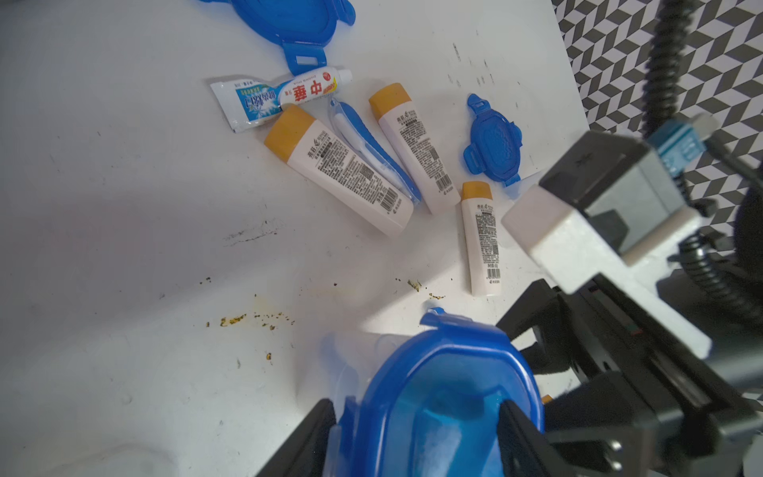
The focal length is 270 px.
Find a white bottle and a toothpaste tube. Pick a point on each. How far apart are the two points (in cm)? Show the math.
White bottle: pixel (300, 140), depth ≈ 19.7 cm
Toothpaste tube: pixel (252, 101), depth ≈ 19.7 cm
Difference in the image plane ≈ 4.4 cm
Depth difference = 19.7 - 19.7 = 0.0 cm
Total distance = √(difference in the image plane² + depth difference²) = √(4.4² + 0.0²) = 4.4 cm
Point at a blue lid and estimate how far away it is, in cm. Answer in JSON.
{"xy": [491, 154], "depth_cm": 33.3}
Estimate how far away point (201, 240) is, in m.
0.176
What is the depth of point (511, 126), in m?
0.358
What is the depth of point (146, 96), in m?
0.169
